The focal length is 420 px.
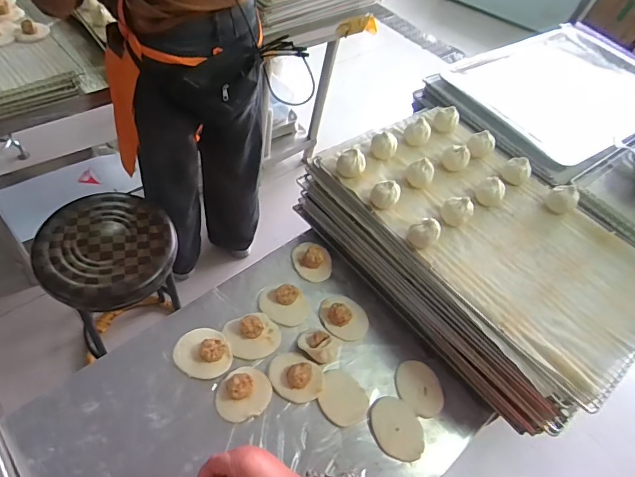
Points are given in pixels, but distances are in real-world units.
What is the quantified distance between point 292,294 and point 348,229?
0.172 metres

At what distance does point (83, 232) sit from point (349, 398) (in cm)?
72.1

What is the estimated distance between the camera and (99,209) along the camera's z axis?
99.4cm

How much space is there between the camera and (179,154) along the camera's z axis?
1108 mm

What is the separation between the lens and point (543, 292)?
75.4cm

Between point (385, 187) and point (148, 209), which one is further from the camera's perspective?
point (148, 209)

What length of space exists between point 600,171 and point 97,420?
1139mm

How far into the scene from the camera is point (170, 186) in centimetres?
119.1

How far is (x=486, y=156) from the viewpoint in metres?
0.950

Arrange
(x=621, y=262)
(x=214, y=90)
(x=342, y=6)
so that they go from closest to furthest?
(x=621, y=262) < (x=214, y=90) < (x=342, y=6)

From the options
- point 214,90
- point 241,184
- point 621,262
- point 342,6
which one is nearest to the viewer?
point 621,262

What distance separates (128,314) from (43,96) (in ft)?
2.560

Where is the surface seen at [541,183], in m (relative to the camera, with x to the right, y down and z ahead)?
(0.475, -0.116, 0.954)

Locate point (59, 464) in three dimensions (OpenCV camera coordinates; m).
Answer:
(-0.372, 0.325, 0.551)

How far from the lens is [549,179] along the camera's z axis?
0.961 meters

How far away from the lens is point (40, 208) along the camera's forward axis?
1.583 m

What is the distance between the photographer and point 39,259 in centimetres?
88.7

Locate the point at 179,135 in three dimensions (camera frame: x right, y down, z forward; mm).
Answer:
(-362, -267, 1059)

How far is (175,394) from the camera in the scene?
0.640 metres

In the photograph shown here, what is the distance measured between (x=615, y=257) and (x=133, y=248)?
99.9 cm

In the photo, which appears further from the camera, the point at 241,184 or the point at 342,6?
the point at 342,6

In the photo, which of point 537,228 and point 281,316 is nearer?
point 281,316

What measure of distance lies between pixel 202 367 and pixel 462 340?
1.451 feet
